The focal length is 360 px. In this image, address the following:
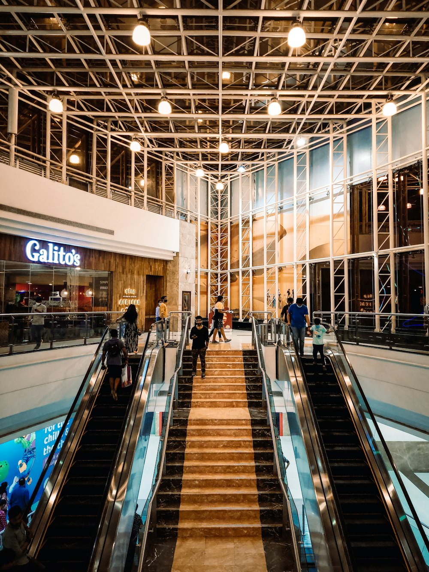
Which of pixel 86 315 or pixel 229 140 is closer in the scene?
pixel 86 315

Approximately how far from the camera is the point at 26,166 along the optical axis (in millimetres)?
12992

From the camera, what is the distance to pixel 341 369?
8.18 metres

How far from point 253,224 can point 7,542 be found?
19.8 meters

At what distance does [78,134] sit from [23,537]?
15.1 metres

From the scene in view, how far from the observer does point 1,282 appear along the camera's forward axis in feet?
39.1

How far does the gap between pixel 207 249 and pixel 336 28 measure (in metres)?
15.2

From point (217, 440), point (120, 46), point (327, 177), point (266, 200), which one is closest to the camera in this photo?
point (217, 440)

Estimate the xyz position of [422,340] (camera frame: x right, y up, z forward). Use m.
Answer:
(4.93, -1.29, 8.55)

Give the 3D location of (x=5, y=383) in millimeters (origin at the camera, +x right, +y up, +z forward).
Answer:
(-4552, -2120, 7852)

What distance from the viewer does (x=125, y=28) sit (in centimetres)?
1158

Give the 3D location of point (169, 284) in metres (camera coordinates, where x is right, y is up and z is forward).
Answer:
(-2.39, 0.09, 19.27)

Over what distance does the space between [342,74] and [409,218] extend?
5.73 m

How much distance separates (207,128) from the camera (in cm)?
1867

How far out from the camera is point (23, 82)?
13.4m

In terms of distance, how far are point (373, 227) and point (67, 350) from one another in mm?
12725

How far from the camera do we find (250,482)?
7090 mm

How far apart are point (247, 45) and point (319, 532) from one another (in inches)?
540

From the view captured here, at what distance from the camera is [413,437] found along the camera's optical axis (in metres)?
13.3

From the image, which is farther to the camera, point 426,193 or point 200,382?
point 426,193

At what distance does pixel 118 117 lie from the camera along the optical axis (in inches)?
625

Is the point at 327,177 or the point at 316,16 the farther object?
the point at 327,177

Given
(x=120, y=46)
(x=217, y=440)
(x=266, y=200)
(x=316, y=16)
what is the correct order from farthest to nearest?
(x=266, y=200)
(x=120, y=46)
(x=316, y=16)
(x=217, y=440)
